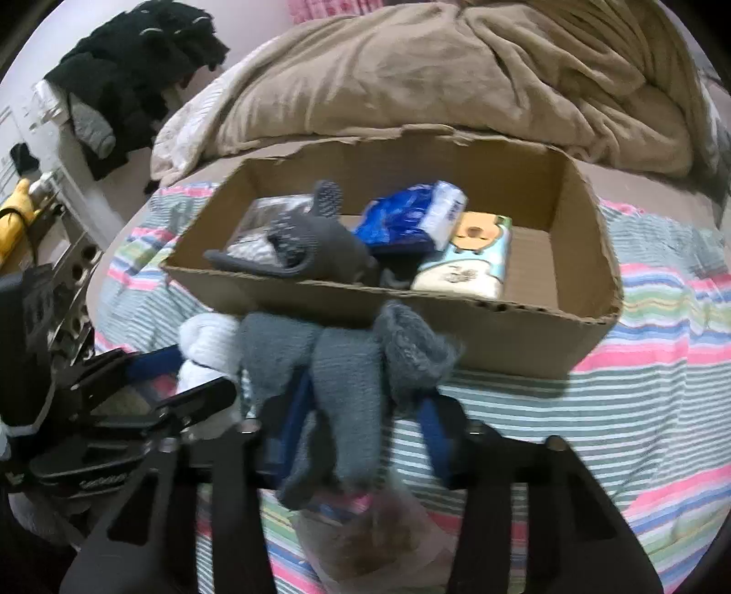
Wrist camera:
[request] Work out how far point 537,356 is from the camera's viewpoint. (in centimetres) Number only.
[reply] 10.0
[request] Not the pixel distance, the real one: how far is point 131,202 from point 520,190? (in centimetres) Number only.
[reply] 194.8
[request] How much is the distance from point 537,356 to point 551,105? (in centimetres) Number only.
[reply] 34.2
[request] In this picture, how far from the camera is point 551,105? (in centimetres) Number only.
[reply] 23.1
